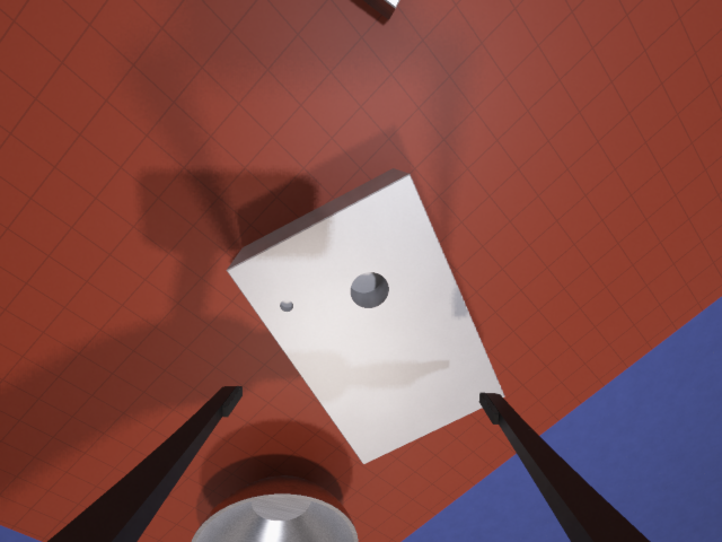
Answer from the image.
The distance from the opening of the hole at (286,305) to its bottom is 0.4 cm.
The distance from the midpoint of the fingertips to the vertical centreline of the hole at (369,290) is 3.2 cm.
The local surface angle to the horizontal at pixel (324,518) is 42 degrees.
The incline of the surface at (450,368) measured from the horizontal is 0 degrees.
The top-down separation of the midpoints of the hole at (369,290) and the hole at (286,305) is 3.5 cm.
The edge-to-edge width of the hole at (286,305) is 0.6 cm.
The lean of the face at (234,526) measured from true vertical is 47 degrees.
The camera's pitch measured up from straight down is 21 degrees.
